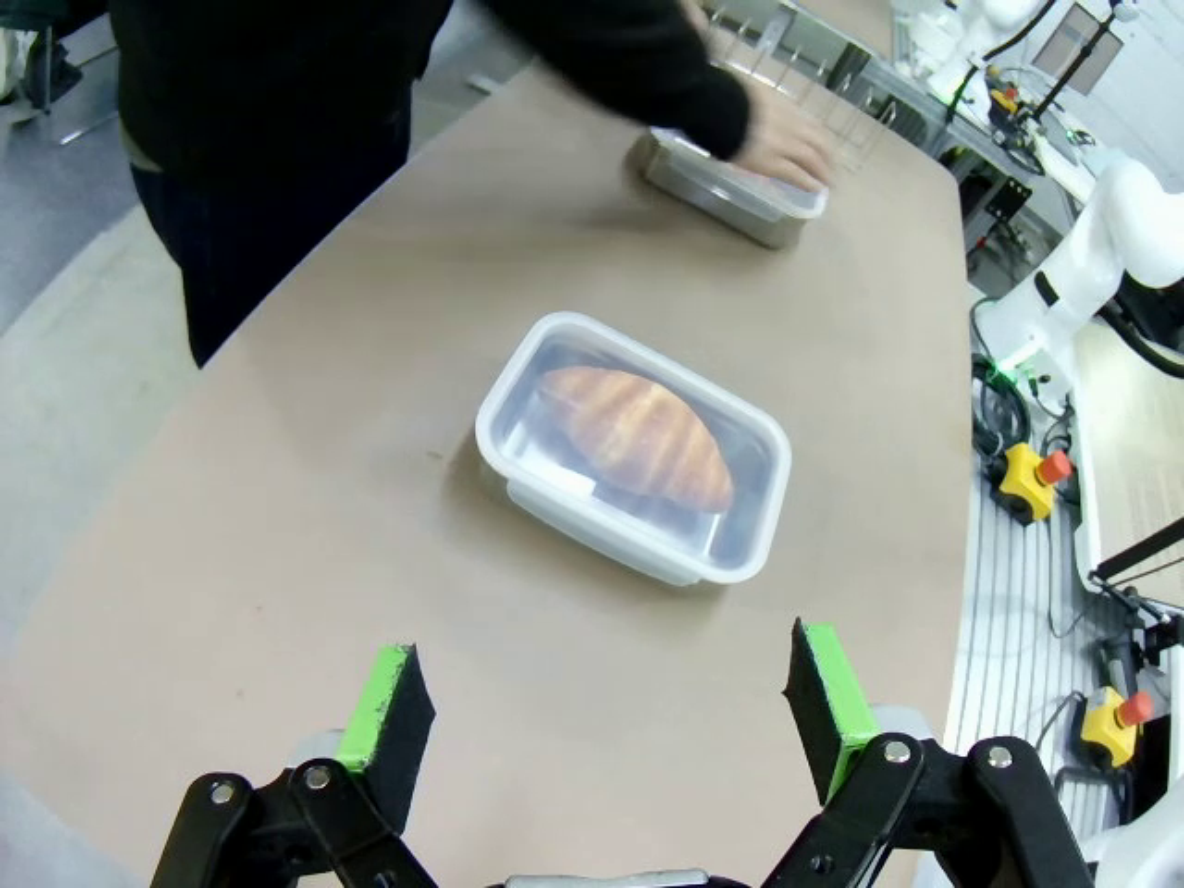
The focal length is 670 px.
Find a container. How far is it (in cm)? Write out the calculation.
Pixel: (679, 541)
Edges: (499, 381), (773, 531)
Apparent size = sqrt((773 - 499)^2 + (531 - 381)^2) = 312 px
Physical size: about 19.1 cm
Distance from the camera = focal length * physical size / apparent size = 670 * 19.1 / 312 = 41.0 cm
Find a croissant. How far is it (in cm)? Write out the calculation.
Pixel: (626, 424)
Edges: (545, 402), (728, 468)
Apparent size = sqrt((728 - 545)^2 + (468 - 402)^2) = 195 px
Physical size: about 12.7 cm
Distance from the camera = focal length * physical size / apparent size = 670 * 12.7 / 195 = 43.6 cm
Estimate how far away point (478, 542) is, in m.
0.404
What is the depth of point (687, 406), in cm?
43.2
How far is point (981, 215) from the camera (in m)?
1.794
